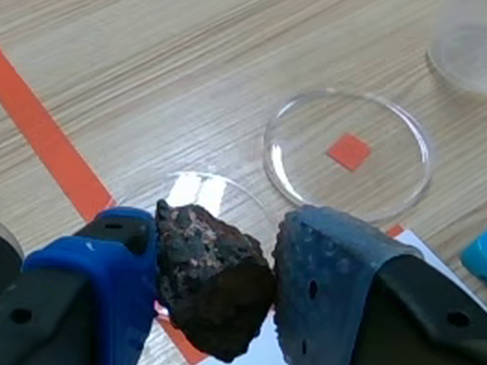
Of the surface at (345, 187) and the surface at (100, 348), the surface at (100, 348) is higher.
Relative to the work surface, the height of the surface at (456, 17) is 42 millimetres.
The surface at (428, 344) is 226 millimetres above the work surface.
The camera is 315 millimetres above the work surface.
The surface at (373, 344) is 213 millimetres above the work surface.
